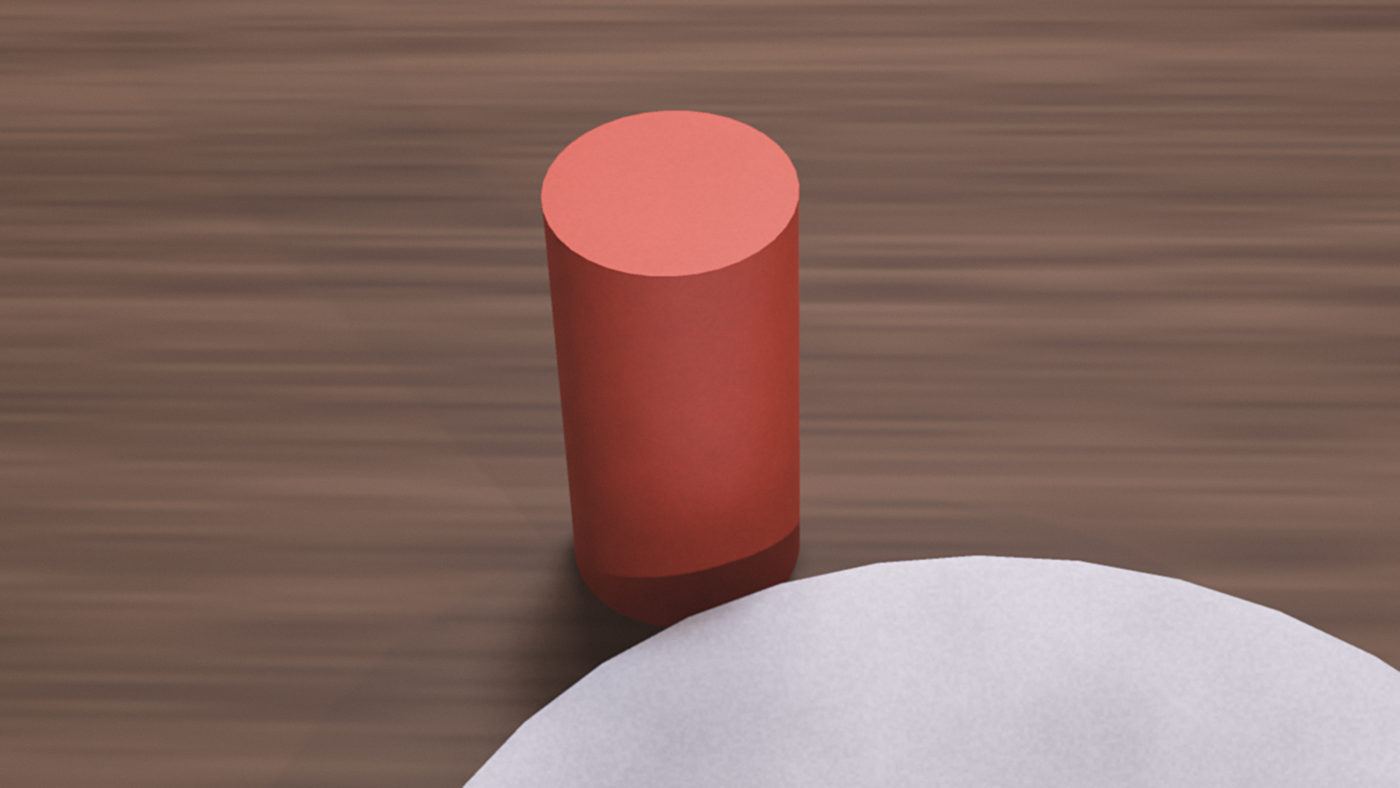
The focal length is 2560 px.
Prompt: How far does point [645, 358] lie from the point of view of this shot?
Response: 31.8 cm.

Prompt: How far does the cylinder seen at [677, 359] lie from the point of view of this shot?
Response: 31.7 cm.

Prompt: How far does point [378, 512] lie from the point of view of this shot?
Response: 37.1 cm.

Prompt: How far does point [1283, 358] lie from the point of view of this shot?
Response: 38.8 cm.

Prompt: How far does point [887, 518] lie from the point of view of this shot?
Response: 36.7 cm.

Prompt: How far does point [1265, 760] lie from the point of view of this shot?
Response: 31.9 cm.

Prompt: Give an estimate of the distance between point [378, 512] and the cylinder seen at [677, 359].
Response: 7.2 cm.

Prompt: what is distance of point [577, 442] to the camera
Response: 33.8 cm.

